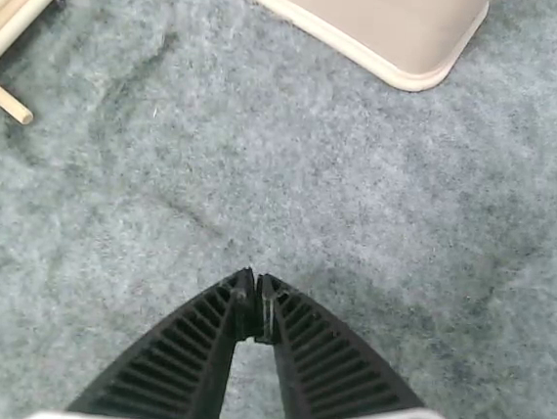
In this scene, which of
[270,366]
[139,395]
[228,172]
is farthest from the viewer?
[228,172]

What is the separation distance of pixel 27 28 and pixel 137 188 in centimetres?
8.5

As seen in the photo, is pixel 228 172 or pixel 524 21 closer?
pixel 228 172

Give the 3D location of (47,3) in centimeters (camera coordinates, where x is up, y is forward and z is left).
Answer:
(8.4, 18.2, 9.4)

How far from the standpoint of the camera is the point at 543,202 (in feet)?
0.571

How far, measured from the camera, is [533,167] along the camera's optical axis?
0.586ft

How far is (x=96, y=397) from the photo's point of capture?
0.082 metres

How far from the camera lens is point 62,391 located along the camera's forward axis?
0.469 ft

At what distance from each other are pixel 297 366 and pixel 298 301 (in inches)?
1.09

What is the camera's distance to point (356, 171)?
0.175 metres

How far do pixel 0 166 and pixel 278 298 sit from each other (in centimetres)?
11.8

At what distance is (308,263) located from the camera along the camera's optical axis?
0.162m

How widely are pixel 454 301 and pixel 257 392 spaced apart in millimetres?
78

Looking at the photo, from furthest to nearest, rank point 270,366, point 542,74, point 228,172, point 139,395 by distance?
point 542,74, point 228,172, point 270,366, point 139,395

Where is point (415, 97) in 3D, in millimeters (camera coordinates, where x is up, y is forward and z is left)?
(47, 186, -58)

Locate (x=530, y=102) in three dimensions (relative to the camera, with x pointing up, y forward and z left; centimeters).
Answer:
(4.6, 18.8, -10.8)

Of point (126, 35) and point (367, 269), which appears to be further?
point (126, 35)

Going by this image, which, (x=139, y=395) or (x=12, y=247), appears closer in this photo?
(x=139, y=395)

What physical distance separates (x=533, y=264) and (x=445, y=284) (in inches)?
1.41

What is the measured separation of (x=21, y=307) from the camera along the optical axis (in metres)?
0.150

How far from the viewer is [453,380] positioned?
15.0 centimetres

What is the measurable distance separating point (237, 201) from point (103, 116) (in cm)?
6.2

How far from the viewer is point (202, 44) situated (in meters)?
0.187
